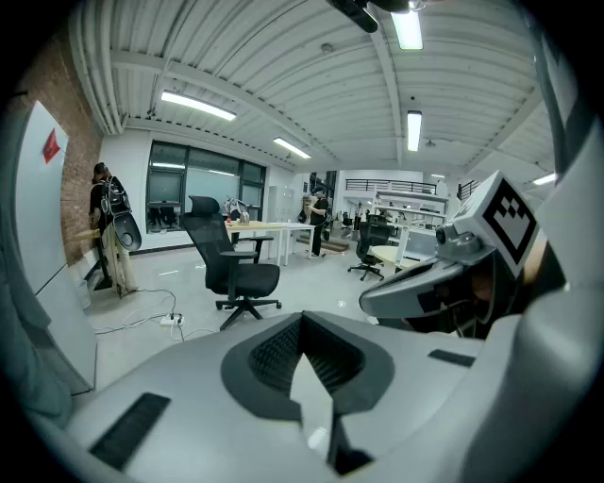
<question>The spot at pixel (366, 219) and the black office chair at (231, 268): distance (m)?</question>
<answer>2.120</answer>
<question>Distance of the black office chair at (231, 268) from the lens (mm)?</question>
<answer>870</answer>
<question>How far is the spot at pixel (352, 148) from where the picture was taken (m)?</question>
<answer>3.238</answer>
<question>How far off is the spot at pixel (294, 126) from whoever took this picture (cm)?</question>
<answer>248.9</answer>
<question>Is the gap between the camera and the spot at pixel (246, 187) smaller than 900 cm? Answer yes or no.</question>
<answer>Yes</answer>
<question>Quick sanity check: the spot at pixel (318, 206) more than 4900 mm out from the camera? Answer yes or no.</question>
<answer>No</answer>
